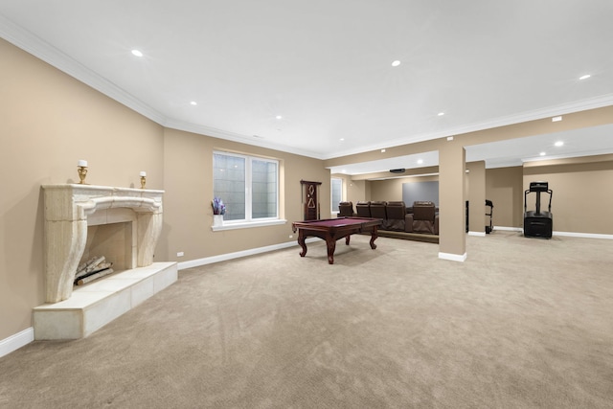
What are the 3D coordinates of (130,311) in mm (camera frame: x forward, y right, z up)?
(2508, -1967, -1201)

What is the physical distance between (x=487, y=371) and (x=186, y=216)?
4430mm

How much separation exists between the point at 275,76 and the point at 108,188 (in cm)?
227

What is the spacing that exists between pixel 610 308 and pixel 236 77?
16.3 ft

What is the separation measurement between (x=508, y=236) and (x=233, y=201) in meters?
8.57

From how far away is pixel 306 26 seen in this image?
1.88 m

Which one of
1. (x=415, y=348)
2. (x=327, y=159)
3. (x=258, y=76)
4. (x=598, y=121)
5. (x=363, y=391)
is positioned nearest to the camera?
(x=363, y=391)

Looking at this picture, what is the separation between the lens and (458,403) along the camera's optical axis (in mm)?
1332

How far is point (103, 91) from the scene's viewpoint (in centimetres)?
273

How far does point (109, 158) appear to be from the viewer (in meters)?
2.82

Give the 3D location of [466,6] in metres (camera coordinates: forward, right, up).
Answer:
(1.68, 1.20, 1.49)

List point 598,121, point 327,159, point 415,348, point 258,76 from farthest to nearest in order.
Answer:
point 327,159, point 598,121, point 258,76, point 415,348

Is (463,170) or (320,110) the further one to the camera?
(463,170)

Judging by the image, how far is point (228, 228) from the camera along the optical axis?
15.4 ft

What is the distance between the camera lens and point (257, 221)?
536cm

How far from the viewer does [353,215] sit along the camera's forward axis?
830cm

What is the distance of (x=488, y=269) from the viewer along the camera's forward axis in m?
3.91

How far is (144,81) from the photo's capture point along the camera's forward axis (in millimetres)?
2750

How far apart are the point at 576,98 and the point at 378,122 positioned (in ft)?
8.80

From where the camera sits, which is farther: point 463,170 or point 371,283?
point 463,170

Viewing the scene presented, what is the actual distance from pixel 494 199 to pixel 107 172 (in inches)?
449

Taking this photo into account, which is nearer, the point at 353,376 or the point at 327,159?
the point at 353,376

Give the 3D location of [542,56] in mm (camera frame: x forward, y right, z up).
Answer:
(2279, 2402, 1501)
